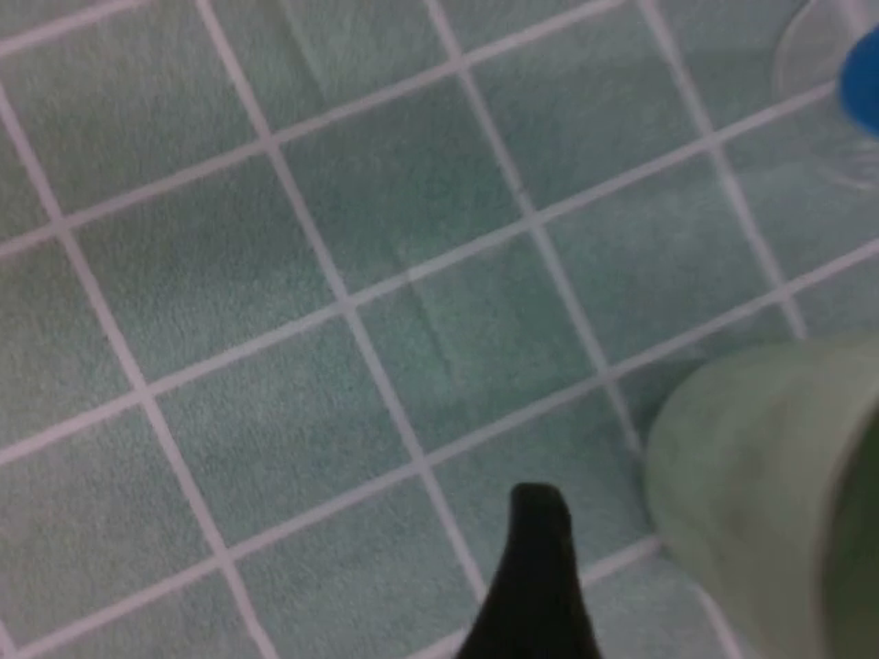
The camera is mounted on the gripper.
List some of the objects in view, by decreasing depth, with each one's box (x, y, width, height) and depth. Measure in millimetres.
clear bottle with blue cap: [773, 0, 106, 189]; 216 mm
pale green cup: [646, 335, 233, 324]; 144 mm

